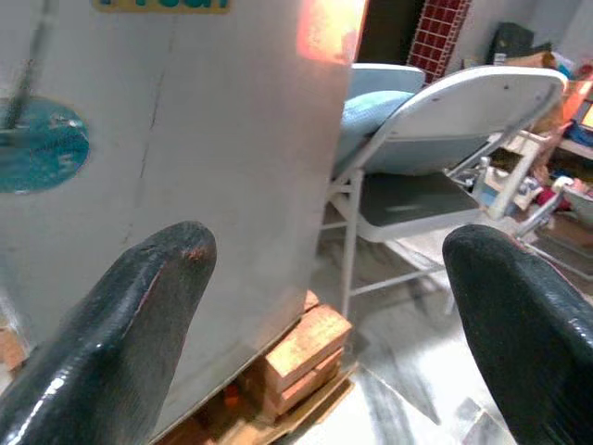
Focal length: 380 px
How far does the camera sit from the round blue sticker at 41,146, in millimetres?
=> In this image, the depth of the round blue sticker at 41,146 is roughly 261 mm.
Depth reading at point 87,233, in millimetres?
=> Point 87,233 has a depth from the camera of 319 mm.
What distance separates point 443,209 from the camera, in millimetres?
=> The distance between the lens and point 443,209 is 899 mm.
From where this photo was taken, how far away is point 203,281, in millimetres?
=> Point 203,281 sits 96 mm from the camera.
Estimate the camera's range to point 453,249. In millimetres, please.
=> Point 453,249 appears at a camera distance of 96 mm.
For this image, determine the depth of point 222,161. In millimetres, please.
=> As far as I can tell, point 222,161 is 408 mm from the camera.
what depth is point 131,47 at
In millimetres, please.
=> As far as I can tell, point 131,47 is 278 mm from the camera.
